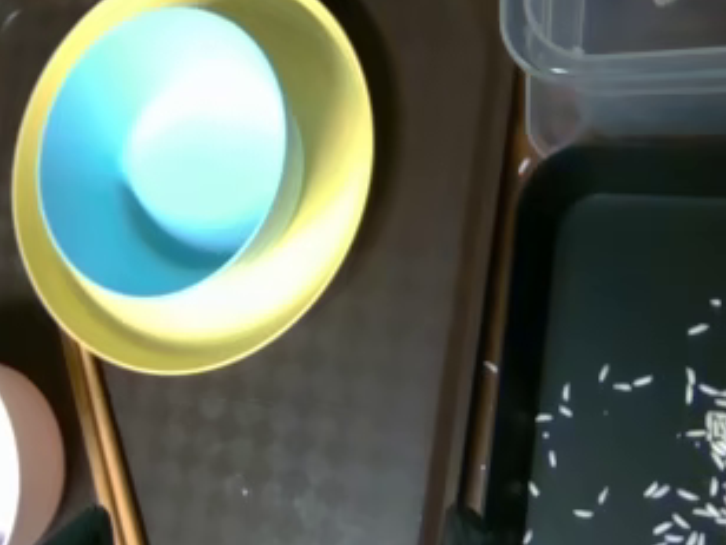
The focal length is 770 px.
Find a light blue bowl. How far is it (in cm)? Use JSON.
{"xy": [170, 166], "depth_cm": 35.5}
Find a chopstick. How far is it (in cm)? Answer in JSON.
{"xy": [102, 447], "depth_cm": 36.5}
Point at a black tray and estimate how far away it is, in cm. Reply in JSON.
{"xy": [658, 227], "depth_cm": 27.1}
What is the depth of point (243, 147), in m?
0.338
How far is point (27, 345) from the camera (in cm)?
39.5
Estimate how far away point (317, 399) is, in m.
0.323
